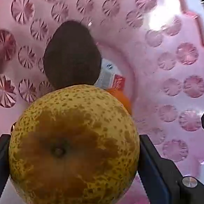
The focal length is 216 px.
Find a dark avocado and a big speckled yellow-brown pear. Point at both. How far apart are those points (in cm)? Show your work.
Dark avocado: at (72, 55), depth ≈ 19.2 cm
Big speckled yellow-brown pear: at (73, 154), depth ≈ 8.9 cm
Difference in the image plane ≈ 5.6 cm
Depth difference = 19.2 - 8.9 = 10.3 cm
Total distance = sqrt(difference in the image plane^2 + depth difference^2) = sqrt(5.6^2 + 10.3^2) = 11.7 cm
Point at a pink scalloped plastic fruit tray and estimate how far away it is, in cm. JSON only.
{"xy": [164, 14], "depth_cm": 24.9}
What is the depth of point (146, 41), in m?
0.263
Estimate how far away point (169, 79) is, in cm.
24.9
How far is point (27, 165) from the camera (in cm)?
9.1
